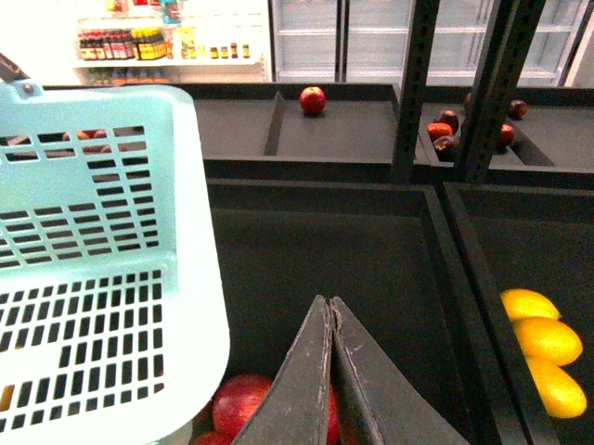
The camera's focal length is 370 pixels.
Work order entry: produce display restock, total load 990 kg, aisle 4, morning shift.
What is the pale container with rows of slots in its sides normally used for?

Holding and carrying items

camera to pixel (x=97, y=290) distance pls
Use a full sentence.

Pixel (x=97, y=290) has a depth from the camera of 0.387 m.

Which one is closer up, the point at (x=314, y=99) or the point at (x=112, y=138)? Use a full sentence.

Out of the point at (x=314, y=99) and the point at (x=112, y=138), closest to the camera is the point at (x=112, y=138).

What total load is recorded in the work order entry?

990 kg

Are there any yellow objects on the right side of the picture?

Yes, there are.

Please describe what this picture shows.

A pale slotted basket stands at the left of a dark display surface with red and yellow produce-like items, and shelves with colourful bottles are visible in the background.

